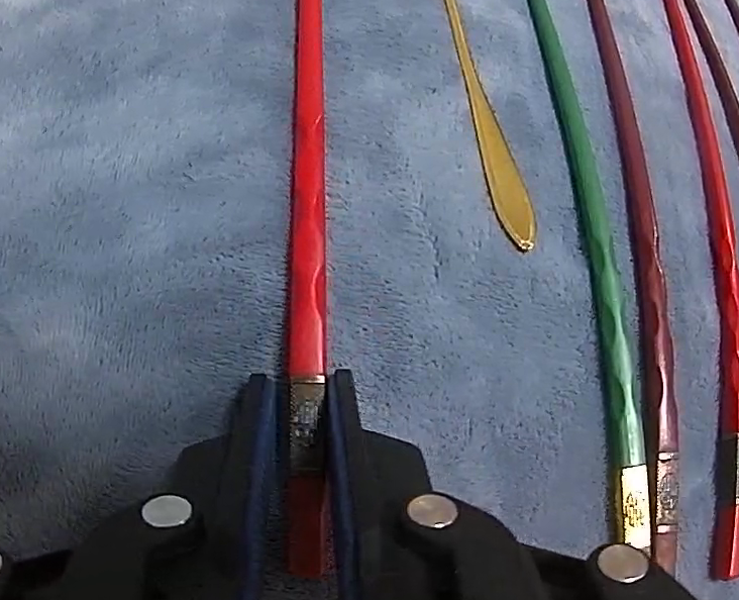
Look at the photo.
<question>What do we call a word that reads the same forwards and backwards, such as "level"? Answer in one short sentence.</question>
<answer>It is called a palindrome.</answer>
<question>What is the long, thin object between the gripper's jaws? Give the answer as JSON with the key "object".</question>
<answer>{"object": "red chopstick"}</answer>
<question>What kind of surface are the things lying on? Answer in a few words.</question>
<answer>A soft, fuzzy blue-grey fabric</answer>
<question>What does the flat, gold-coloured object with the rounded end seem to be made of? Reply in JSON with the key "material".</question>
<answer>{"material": "metal"}</answer>
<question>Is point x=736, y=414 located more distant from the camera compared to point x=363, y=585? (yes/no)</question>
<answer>Yes.</answer>
